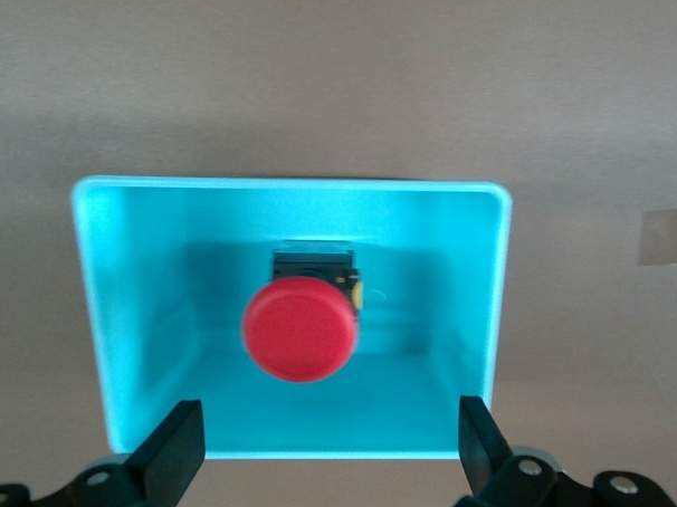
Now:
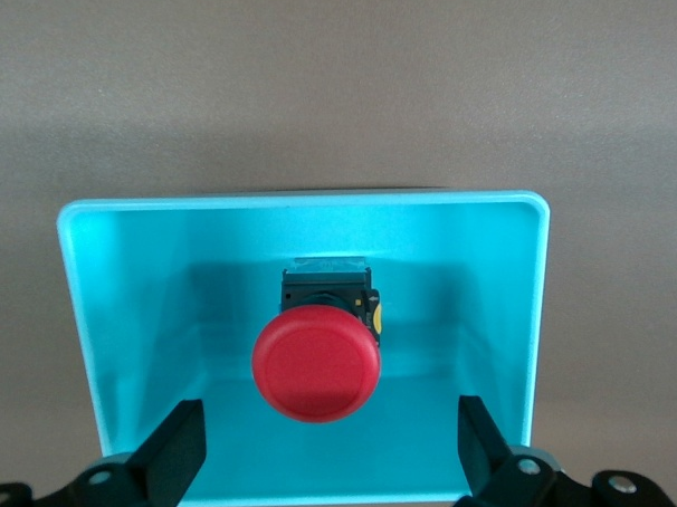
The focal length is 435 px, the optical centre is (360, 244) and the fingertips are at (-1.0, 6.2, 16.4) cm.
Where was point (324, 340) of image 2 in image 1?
[308, 308]
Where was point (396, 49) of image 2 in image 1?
[384, 51]
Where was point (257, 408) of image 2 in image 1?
[246, 374]
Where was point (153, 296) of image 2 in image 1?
[154, 269]
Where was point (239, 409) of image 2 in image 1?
[230, 377]
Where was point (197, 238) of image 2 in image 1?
[194, 218]
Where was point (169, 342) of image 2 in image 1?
[167, 313]
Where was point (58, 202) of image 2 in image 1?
[65, 180]
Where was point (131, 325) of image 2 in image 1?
[134, 294]
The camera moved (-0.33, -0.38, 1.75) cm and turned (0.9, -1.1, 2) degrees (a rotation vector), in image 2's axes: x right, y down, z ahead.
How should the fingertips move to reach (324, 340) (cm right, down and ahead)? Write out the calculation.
Match in image 1: (308, 308)
Lens distortion: small
With the camera's turn undone = (308, 308) rotated by (-0.9, 1.1, -2) degrees = (319, 316)
Parallax in y = 316 - 340 = -24 px
Pixels from centre = 316 - 244 = 72 px
Depth = (focal length · move down - pixels from centre · move ahead) / parallax = (435 · (-0.38) - 72 · 1.75) / (-24) = (-165.3 - 126) / (-24) = -291.3 / (-24) = 12.1 cm
Right of the camera = (x - centre x) · depth / focal length = (324 - 360) · 12.1 / 435 = -1.0 cm
Down from the camera = (y - centre y) · depth / focal length = (340 - 244) · 12.1 / 435 = 2.7 cm
From the fingertips = (right, down, depth) - fingertips = (-1.0, 2.7, 12.1) - (-1.0, 6.2, 16.4) = (0.0, -3.5, -4.3) cm
Between the fingers? no
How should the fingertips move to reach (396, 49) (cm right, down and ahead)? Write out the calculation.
Match in image 1: (384, 51)
Lens distortion: small
With the camera's turn undone = (384, 51) rotated by (-0.9, 1.1, -2) degrees = (386, 58)
Parallax in x = 386 - 396 = -10 px
Pixels from centre = 386 - 360 = 26 px
Depth = (focal length · move right - pixels from centre · move ahead) / parallax = (435 · (-0.33) - 26 · 1.75) / (-10) = (-143.55 - 45.5) / (-10) = -189.05 / (-10) = 18.9 cm
Right of the camera = (x - centre x) · depth / focal length = (396 - 360) · 18.9 / 435 = 1.6 cm
Down from the camera = (y - centre y) · depth / focal length = (49 - 244) · 18.9 / 435 = -8.5 cm
From the fingertips = (right, down, depth) - fingertips = (1.6, -8.5, 18.9) - (-1.0, 6.2, 16.4) = (2.6, -14.7, 2.5) cm
Between the fingers? no
